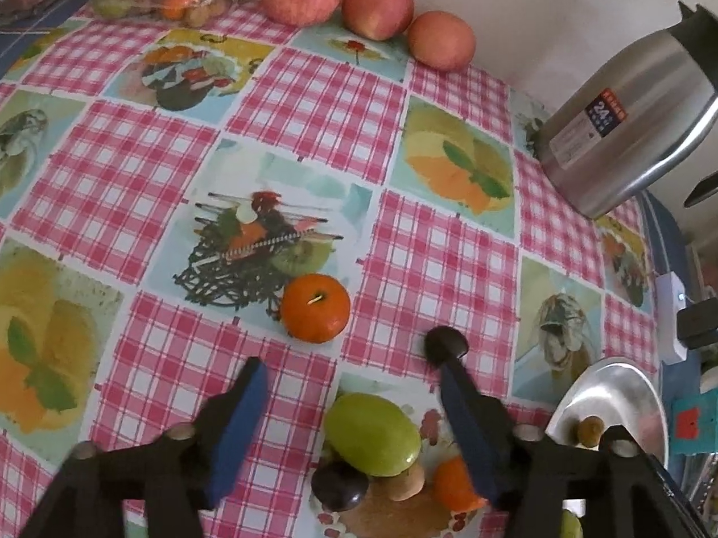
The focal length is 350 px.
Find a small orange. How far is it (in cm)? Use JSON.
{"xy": [314, 311], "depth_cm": 17.2}
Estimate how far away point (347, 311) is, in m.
0.182
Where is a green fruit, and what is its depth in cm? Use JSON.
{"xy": [367, 429], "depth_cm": 15.3}
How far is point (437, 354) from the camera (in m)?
0.199
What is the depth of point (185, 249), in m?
0.191
